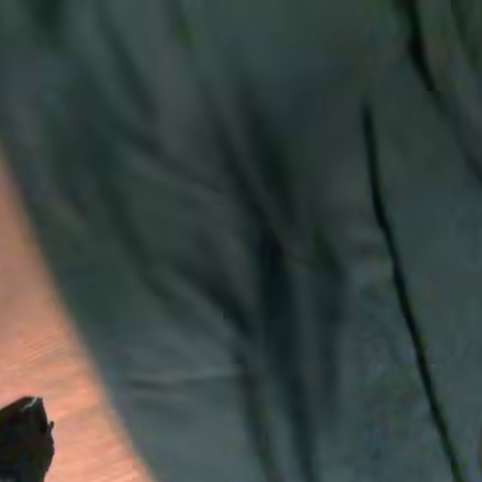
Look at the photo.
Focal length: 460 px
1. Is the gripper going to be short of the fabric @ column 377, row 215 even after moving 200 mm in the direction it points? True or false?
false
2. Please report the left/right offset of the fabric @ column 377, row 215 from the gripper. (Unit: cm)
right by 4.5 cm
